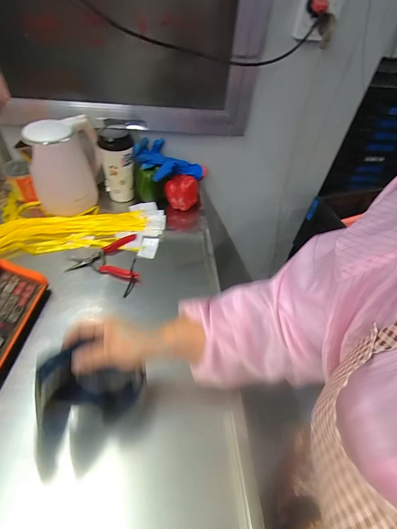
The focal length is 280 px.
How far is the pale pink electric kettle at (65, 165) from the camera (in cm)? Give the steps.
Edges: (66, 118), (65, 216)
Physical size across the view ≈ 24.1 cm
Size in the image = √((66 - 65)² + (216 - 118)²) = 98 px
Distance = focal length × physical size / size in the image = 280 × 24.1 / 98 = 68.9 cm
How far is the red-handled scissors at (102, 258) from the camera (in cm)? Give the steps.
Edges: (65, 271), (136, 235)
Physical size across the view ≈ 18.4 cm
Size in the image = √((136 - 65)² + (271 - 235)²) = 80 px
Distance = focal length × physical size / size in the image = 280 × 18.4 / 80 = 64.4 cm
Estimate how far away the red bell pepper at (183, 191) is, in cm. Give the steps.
Edges: (181, 174), (181, 211)
Physical size across the view ≈ 10.3 cm
Size in the image = 211 - 174 = 37 px
Distance = focal length × physical size / size in the image = 280 × 10.3 / 37 = 77.9 cm
